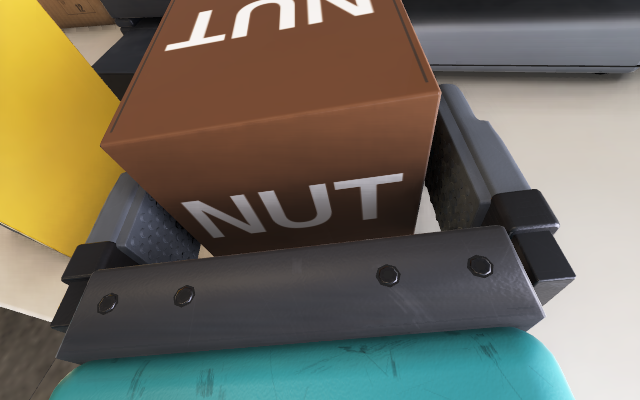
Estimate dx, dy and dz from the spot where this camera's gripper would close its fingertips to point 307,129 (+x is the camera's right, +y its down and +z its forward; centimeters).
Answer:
(0.3, 0.6, -5.7)

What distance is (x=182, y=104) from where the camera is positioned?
0.255ft

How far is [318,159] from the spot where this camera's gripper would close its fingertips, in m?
0.050

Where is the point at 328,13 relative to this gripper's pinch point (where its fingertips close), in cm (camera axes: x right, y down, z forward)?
(0.9, -3.2, -3.7)

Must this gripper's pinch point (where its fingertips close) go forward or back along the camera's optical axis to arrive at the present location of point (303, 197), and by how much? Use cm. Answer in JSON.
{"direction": "back", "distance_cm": 3.5}

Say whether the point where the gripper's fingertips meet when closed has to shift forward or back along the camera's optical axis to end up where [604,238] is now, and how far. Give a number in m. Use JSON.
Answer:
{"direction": "forward", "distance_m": 0.042}

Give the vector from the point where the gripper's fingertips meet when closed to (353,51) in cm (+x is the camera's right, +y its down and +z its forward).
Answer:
(1.5, -1.5, -5.0)

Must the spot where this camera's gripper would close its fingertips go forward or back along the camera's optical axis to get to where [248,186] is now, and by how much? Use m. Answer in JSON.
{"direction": "back", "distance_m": 0.040}

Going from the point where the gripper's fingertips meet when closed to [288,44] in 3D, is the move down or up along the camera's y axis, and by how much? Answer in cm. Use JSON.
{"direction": "up", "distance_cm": 2.0}

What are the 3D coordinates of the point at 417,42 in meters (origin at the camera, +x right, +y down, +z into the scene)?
(0.024, -0.039, 0.077)

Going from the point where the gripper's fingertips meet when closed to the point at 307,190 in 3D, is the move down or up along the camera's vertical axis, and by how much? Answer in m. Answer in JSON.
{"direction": "down", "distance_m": 0.020}

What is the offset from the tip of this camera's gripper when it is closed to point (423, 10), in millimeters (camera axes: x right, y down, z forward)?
(88, -127, 118)

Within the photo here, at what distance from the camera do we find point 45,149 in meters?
0.184

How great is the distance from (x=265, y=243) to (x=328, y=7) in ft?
0.267

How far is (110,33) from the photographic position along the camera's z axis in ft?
1.390

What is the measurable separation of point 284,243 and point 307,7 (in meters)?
0.080

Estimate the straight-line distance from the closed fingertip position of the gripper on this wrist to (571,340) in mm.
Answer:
154

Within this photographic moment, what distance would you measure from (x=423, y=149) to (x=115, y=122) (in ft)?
0.255

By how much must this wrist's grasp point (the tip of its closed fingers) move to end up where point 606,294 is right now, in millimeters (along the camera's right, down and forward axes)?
(149, 70, 26)

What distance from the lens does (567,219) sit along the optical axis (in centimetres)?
18.0
